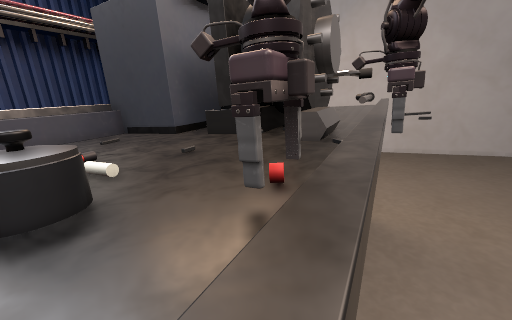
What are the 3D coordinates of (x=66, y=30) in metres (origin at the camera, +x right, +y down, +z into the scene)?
(-2.136, -1.459, 2.721)

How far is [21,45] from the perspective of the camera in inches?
107.53

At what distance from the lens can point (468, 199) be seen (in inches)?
81.27

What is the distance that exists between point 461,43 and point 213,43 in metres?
4.078

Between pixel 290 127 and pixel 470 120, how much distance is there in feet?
13.285

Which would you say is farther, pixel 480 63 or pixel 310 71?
pixel 480 63

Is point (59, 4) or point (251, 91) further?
point (59, 4)

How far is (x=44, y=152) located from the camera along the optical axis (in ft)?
0.811

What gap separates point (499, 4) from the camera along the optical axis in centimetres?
283.1

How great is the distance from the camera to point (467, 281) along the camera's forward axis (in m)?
1.215

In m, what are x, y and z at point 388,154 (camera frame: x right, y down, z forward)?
(2.004, -0.083, 3.652)

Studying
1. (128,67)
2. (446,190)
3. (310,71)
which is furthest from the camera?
(446,190)

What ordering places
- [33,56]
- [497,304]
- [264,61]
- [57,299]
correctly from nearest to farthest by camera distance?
[57,299] < [264,61] < [497,304] < [33,56]

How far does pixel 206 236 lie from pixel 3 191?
191 mm

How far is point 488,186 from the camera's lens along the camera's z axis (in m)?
2.289

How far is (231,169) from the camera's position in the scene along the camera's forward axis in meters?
0.390

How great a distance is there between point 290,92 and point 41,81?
382.5 centimetres

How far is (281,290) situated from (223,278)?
0.078ft

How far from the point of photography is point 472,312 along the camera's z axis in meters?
1.050

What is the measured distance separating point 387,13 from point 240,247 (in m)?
0.562

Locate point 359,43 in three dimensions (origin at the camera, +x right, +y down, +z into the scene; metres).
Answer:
(1.540, -1.734, 3.594)

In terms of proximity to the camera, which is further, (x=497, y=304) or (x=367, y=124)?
(x=497, y=304)

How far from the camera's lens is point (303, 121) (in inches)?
22.52
